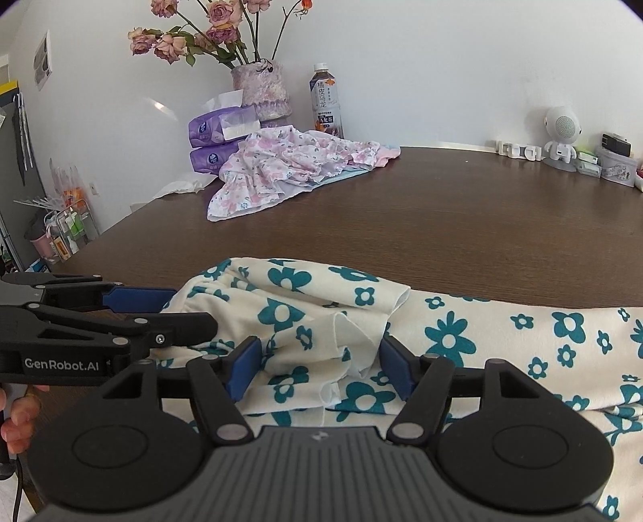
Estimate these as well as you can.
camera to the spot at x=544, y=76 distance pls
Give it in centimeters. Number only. 40.3
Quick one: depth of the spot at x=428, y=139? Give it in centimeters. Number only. 60.8
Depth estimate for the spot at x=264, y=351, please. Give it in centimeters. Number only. 13.8
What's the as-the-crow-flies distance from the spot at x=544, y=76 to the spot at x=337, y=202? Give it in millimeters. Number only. 565
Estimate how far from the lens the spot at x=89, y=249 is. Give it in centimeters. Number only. 40.5
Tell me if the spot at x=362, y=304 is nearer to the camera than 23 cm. yes
